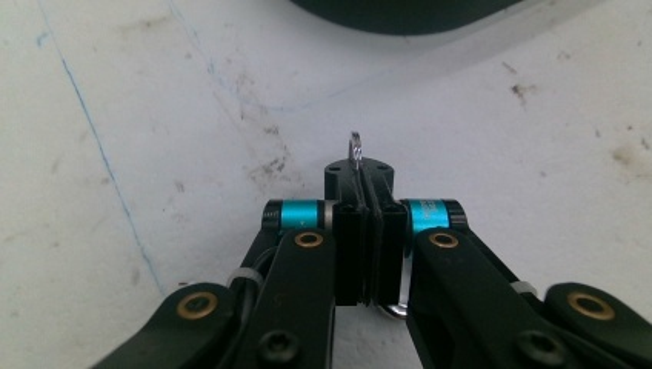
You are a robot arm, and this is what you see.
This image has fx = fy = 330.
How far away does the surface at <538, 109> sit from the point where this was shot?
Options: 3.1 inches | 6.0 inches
6.0 inches
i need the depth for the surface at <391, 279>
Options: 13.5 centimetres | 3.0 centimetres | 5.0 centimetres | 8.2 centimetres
8.2 centimetres
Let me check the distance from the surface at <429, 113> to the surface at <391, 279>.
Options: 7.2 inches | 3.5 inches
3.5 inches
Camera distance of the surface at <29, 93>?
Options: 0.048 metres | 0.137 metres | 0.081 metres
0.137 metres
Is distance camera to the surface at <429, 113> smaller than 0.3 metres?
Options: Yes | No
Yes
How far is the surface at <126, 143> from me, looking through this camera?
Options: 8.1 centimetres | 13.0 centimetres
13.0 centimetres
